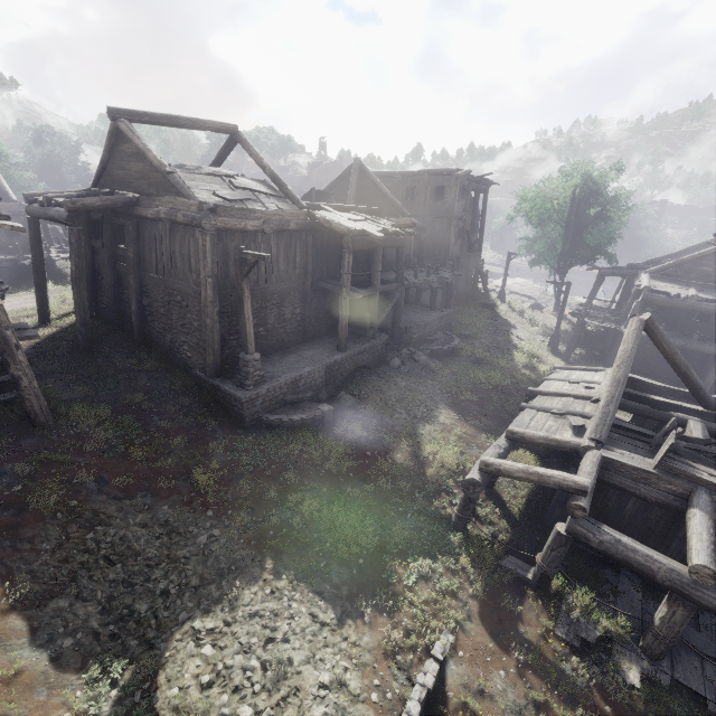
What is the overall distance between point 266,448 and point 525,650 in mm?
8452

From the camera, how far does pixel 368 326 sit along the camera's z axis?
1747 centimetres

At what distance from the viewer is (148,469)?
9984mm

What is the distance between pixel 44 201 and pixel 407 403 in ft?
54.0

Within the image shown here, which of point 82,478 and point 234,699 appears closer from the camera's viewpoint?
point 234,699

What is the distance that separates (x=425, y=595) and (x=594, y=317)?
22950 mm

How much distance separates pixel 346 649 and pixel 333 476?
4.67 m

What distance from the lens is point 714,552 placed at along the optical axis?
7.14 metres

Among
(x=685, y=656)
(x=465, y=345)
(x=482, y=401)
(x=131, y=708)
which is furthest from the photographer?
(x=465, y=345)

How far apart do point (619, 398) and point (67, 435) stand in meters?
15.7

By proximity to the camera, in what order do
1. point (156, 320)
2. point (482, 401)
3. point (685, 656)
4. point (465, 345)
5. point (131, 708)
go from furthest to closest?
point (465, 345) → point (482, 401) → point (156, 320) → point (685, 656) → point (131, 708)

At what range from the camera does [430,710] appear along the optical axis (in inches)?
253

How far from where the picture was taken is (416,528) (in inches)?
402

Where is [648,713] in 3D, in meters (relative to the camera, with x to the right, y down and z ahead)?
(5.56, 6.81, 6.86)

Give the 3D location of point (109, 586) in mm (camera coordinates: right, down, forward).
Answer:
(-4998, 4593, 7188)

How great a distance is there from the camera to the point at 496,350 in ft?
75.7

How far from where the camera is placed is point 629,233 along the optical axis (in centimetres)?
5972

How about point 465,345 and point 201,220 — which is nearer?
point 201,220

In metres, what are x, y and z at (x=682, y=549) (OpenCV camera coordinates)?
(7.94, 4.69, 8.74)

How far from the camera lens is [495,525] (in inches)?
422

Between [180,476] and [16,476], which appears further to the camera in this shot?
[180,476]

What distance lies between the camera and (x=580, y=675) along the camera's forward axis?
23.9ft

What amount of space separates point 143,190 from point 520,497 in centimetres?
1765
